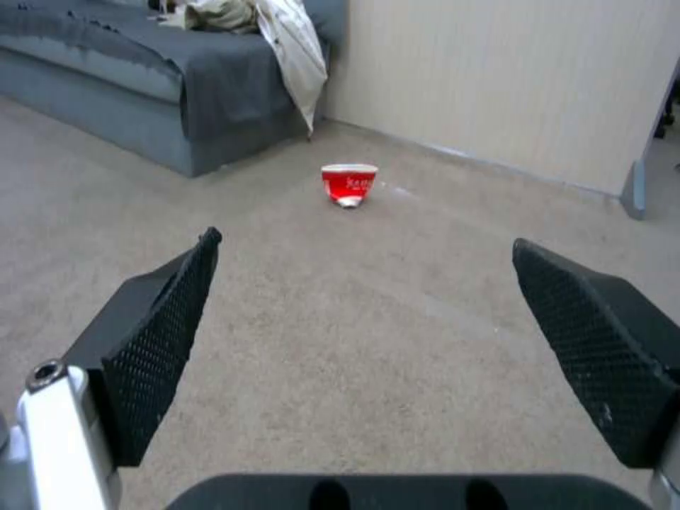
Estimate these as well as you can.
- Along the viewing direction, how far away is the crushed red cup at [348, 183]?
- about 93.9 centimetres
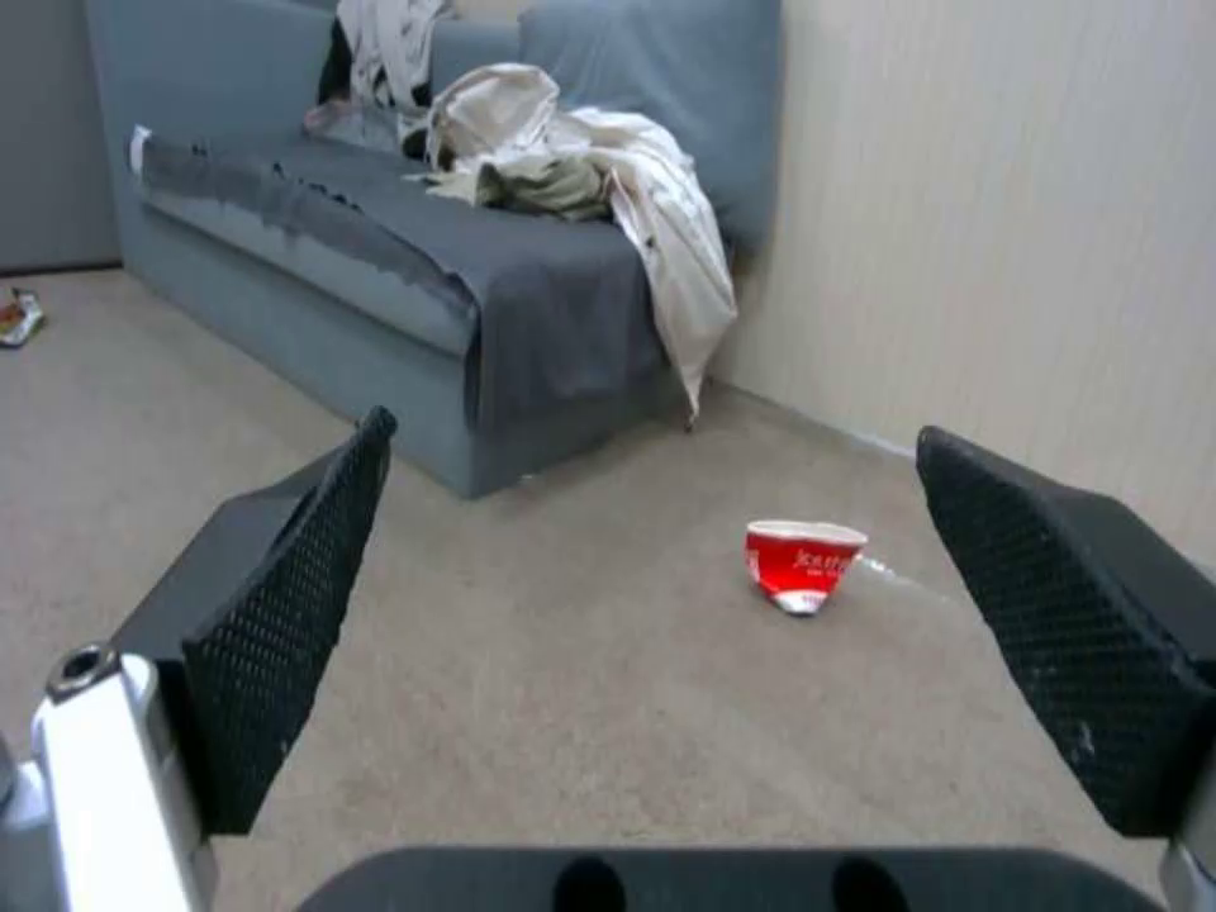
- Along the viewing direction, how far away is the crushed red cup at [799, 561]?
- about 77.3 centimetres
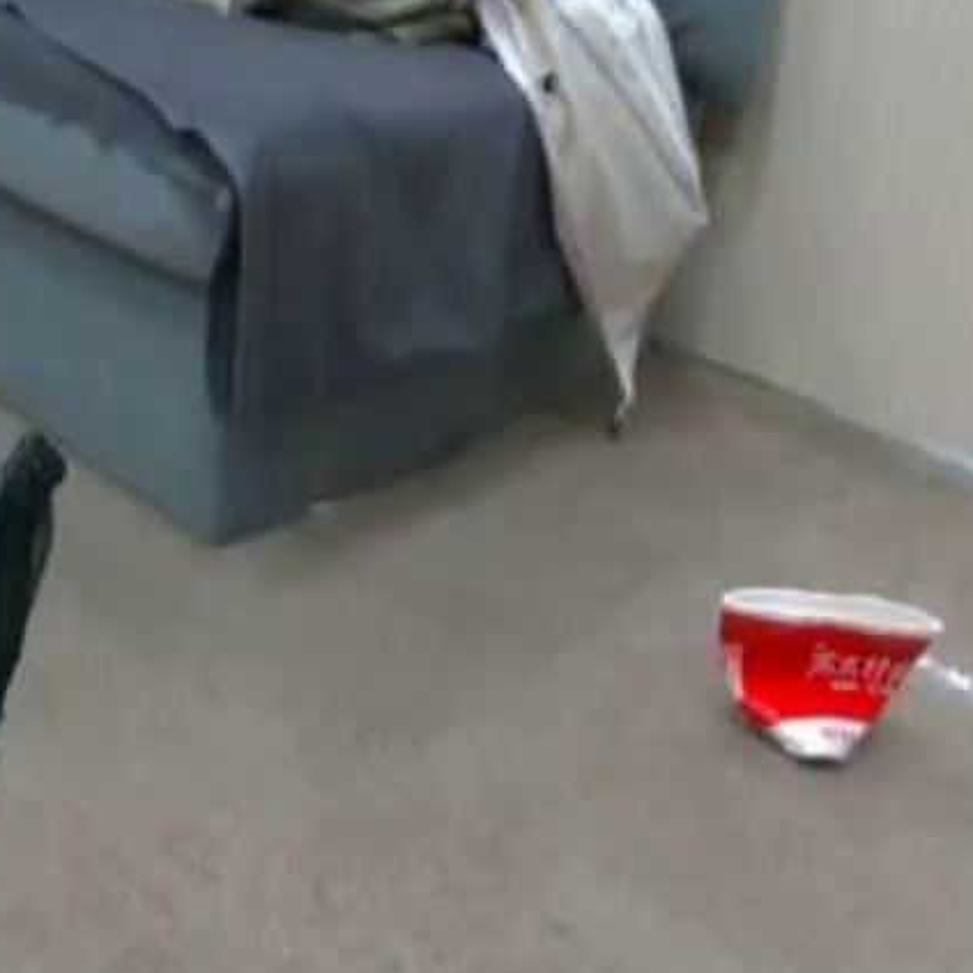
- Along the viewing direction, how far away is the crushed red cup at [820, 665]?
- about 76.8 centimetres
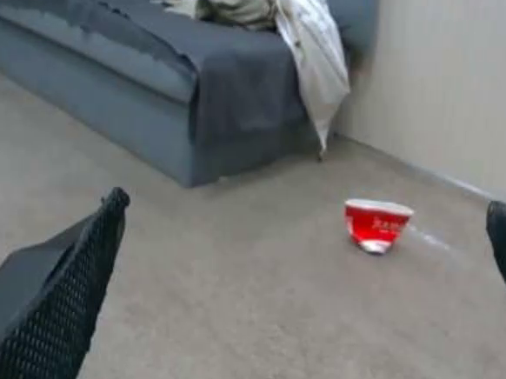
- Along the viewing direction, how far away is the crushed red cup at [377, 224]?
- about 95.1 centimetres
